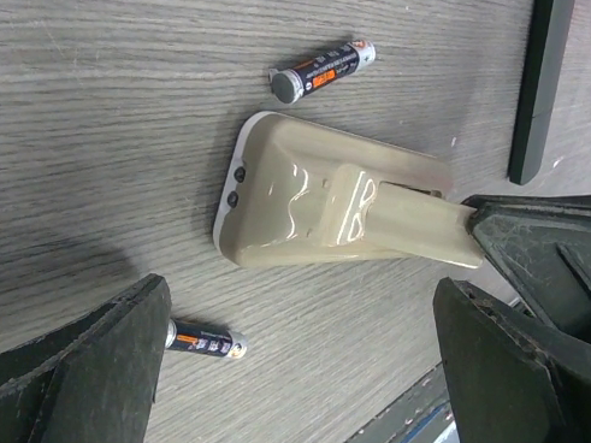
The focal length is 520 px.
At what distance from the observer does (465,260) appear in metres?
0.210

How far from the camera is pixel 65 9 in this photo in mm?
112

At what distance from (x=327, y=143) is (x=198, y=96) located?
0.047 meters

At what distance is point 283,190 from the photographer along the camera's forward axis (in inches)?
6.33

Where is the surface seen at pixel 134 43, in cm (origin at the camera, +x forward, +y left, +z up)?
(12.6, 3.8, 4.3)

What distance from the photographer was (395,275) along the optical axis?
28.5 centimetres

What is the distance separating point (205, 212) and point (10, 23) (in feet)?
0.245

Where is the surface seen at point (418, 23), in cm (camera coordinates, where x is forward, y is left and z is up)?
(21.1, -5.1, 8.2)

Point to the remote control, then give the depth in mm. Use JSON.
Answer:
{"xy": [547, 64], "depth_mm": 311}

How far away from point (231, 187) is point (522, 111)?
243 millimetres

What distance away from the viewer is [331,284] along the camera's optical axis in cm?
23.9

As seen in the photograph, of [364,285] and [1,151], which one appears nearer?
[1,151]

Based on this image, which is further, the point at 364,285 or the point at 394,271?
the point at 394,271

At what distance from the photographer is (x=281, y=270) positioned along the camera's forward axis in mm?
205

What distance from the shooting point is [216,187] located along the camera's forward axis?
0.164 metres

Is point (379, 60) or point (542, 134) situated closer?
point (379, 60)

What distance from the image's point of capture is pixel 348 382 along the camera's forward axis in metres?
0.293

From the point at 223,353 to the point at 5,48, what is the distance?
0.115m
